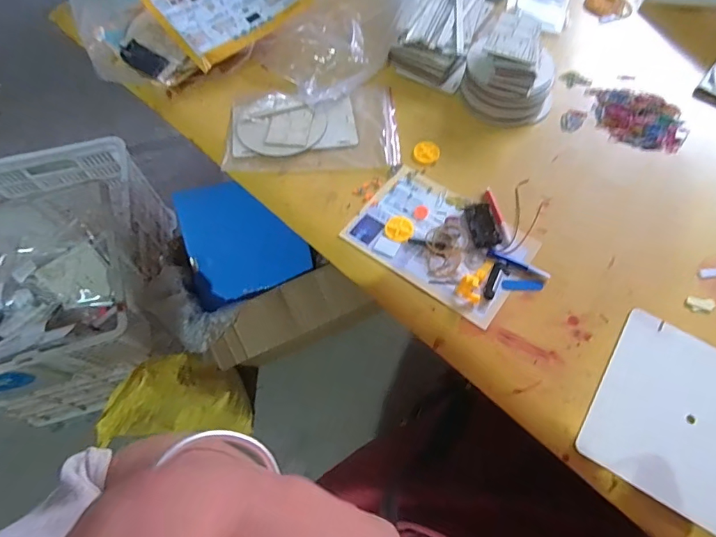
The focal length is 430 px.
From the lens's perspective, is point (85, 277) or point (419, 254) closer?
point (419, 254)

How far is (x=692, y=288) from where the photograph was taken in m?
0.474

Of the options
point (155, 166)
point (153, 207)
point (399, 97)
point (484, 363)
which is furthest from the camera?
point (155, 166)

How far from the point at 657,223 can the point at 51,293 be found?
3.593 ft

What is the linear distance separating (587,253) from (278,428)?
90.7 centimetres

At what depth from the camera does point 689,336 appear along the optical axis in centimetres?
44.7

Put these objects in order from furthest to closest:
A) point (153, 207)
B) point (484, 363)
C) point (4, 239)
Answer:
point (153, 207) → point (4, 239) → point (484, 363)

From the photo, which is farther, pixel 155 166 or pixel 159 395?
pixel 155 166

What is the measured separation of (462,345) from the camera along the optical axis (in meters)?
0.464

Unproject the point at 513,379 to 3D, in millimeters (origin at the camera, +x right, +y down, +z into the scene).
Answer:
(165, 118, 441)

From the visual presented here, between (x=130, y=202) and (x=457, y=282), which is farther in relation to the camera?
(x=130, y=202)

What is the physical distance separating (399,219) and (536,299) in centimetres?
19.0

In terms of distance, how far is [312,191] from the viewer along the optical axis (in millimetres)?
569

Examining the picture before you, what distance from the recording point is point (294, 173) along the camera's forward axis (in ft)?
1.936

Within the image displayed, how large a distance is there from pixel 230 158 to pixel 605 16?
2.176 ft

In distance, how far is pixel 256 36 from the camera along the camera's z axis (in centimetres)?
67.6

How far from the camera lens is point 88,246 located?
96.1 centimetres

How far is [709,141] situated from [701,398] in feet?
1.261

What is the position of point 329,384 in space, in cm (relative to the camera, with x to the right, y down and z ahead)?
(-7.1, 30.1, 112.6)

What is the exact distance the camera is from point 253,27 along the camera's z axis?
0.678 m

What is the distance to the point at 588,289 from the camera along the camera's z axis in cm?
48.3

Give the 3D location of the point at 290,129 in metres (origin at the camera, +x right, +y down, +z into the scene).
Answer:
(-0.091, -0.193, 0.616)

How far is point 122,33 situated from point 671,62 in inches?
33.20
